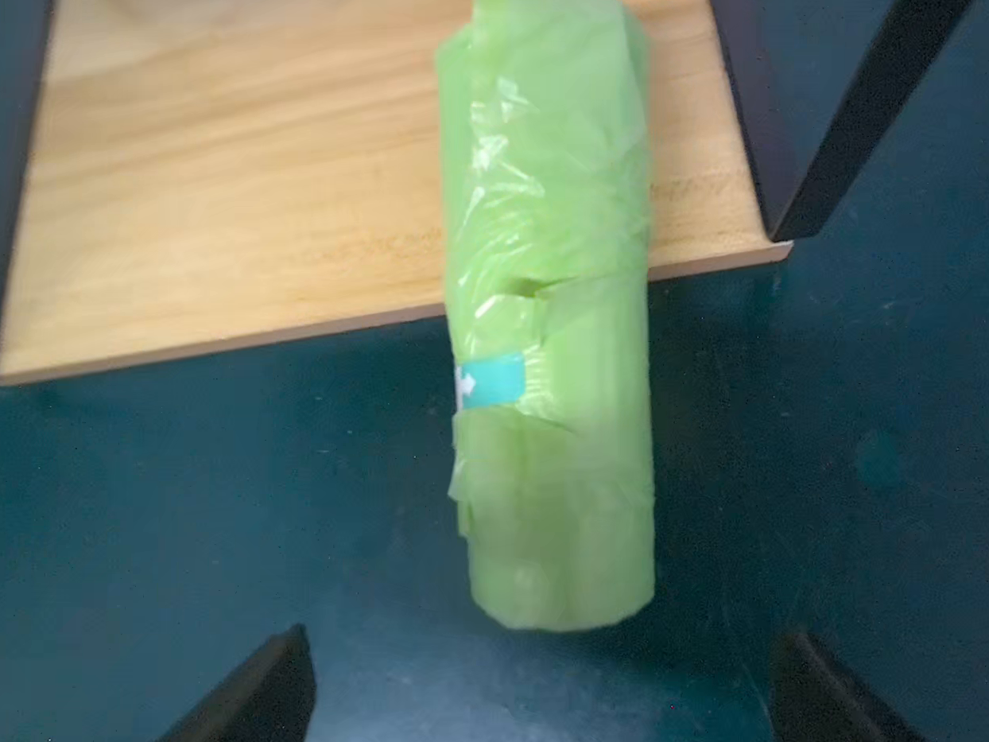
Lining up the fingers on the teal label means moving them 12 millimetres left and 32 millimetres up.
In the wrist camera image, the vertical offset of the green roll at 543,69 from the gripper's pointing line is 90 millimetres up.
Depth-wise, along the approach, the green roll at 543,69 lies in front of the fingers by 83 millimetres.
